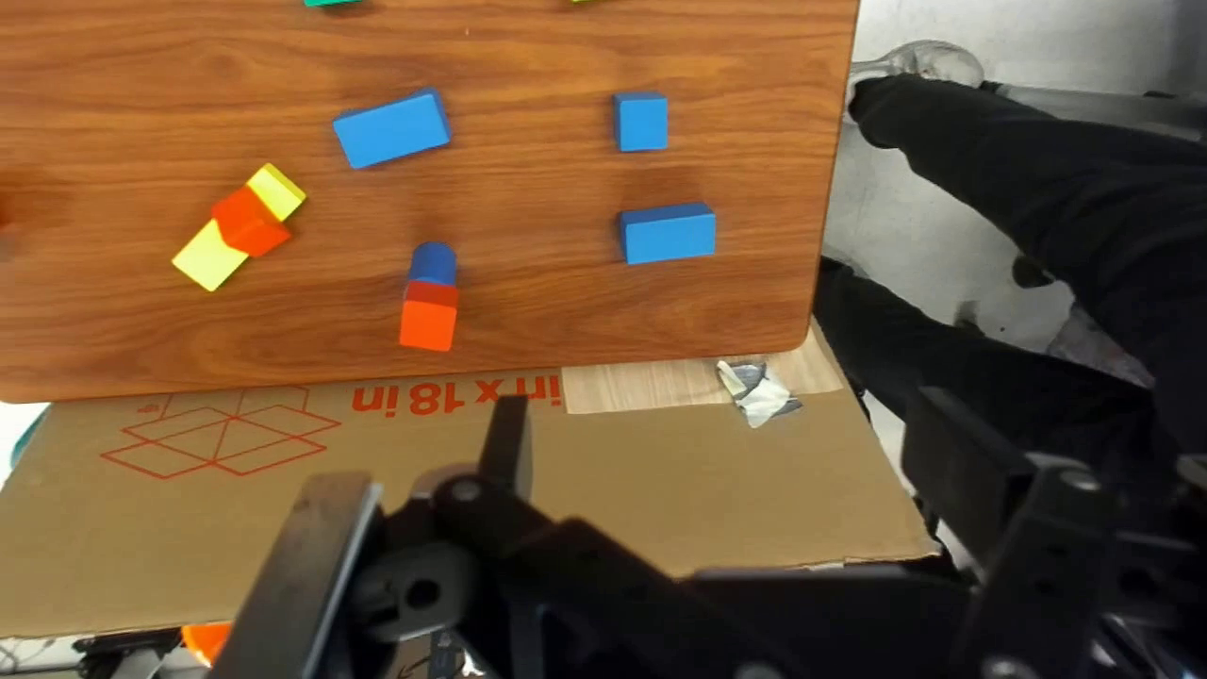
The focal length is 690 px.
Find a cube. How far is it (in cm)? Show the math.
Position in the image: (643, 109)
Edges: (640, 92), (642, 151)
Size in pixels = sqrt((642 - 640)**2 + (151 - 92)**2) = 59 px
Real size ~ 3.3 cm
Depth = focal length * real size / size in pixels = 690 * 3.3 / 59 = 38.6 cm
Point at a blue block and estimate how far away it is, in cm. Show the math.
Position in the image: (383, 133)
Edges: (342, 146), (444, 113)
Size in pixels = sqrt((444 - 342)**2 + (146 - 113)**2) = 107 px
Real size ~ 6.1 cm
Depth = focal length * real size / size in pixels = 690 * 6.1 / 107 = 39.3 cm
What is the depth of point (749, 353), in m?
0.52
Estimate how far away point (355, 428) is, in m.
0.48
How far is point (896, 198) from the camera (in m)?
1.25
